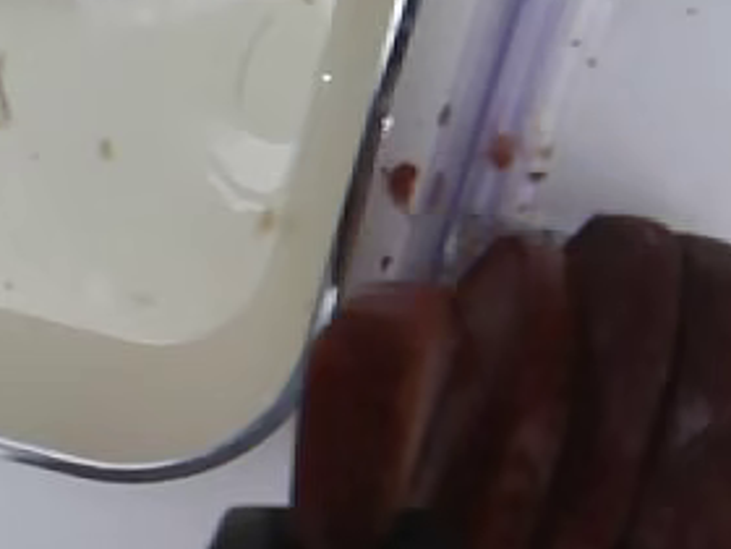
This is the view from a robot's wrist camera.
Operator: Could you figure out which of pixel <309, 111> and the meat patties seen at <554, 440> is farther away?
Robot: pixel <309, 111>
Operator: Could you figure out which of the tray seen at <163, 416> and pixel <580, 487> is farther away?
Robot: the tray seen at <163, 416>
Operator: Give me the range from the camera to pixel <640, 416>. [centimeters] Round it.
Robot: 13cm
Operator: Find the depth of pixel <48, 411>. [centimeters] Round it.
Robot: 18cm
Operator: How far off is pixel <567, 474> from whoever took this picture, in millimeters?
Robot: 135mm
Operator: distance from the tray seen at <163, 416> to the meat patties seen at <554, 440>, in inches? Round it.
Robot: 3in
